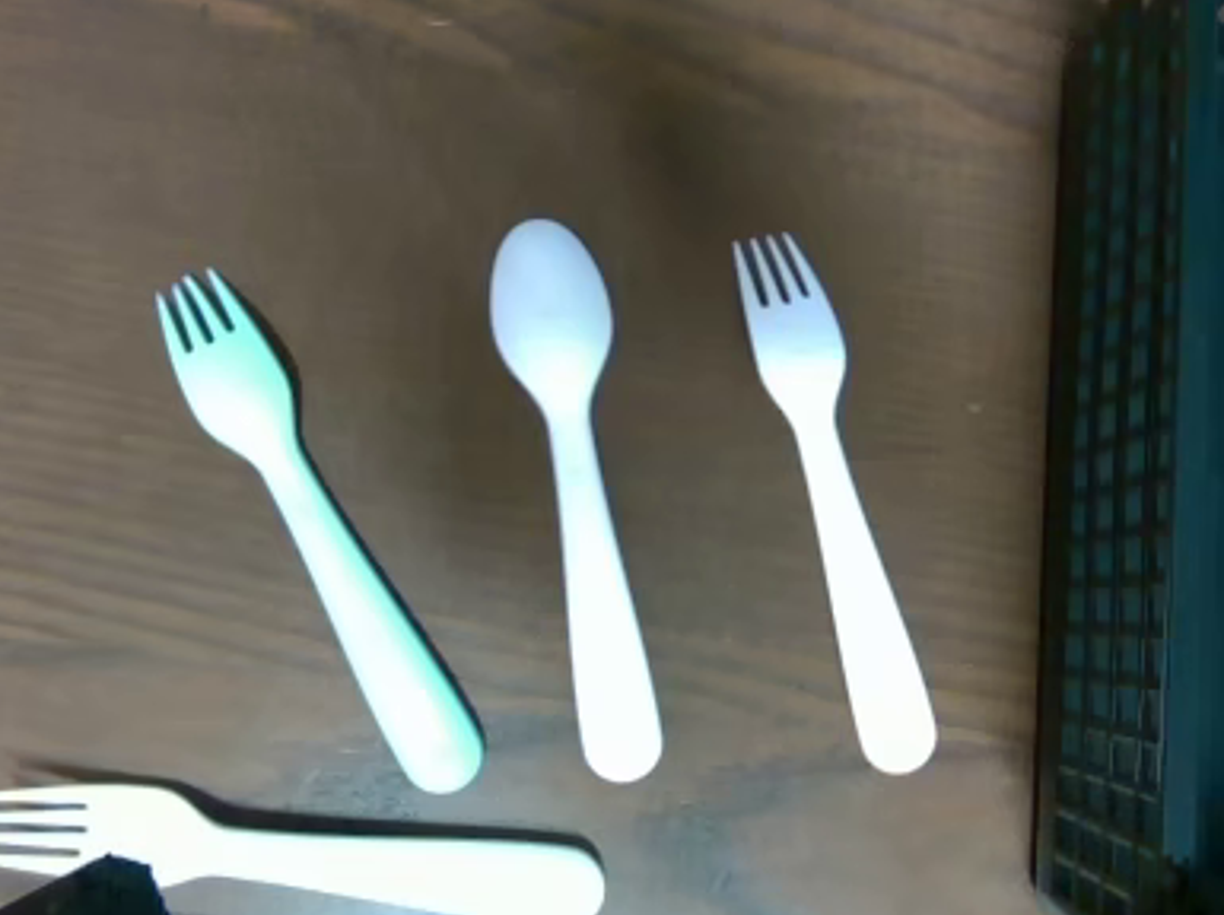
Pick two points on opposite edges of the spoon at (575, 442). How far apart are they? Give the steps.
True size ≈ 16.0 cm
Edges: (531, 220), (642, 774)
Size in pixels = sqrt((642 - 531)^2 + (774 - 220)^2) = 565 px
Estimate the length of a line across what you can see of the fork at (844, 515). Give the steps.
True size ≈ 15.8 cm
Edges: (769, 241), (914, 768)
Size in pixels = sqrt((914 - 769)^2 + (768 - 241)^2) = 547 px
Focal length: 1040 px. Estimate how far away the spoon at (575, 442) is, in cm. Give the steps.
Depth = focal length * true size / size in pixels = 1040 * 16.0 / 565 = 29.5 cm
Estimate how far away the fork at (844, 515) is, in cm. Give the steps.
Depth = focal length * true size / size in pixels = 1040 * 15.8 / 547 = 30.0 cm
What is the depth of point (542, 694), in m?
0.288
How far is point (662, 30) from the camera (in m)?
0.305
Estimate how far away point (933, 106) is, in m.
0.311
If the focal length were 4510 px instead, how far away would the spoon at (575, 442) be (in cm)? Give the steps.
Depth = focal length * true size / size in pixels = 4510 * 16.0 / 565 = 127.7 cm
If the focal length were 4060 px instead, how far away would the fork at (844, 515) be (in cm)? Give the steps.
Depth = focal length * true size / size in pixels = 4060 * 15.8 / 547 = 117.3 cm
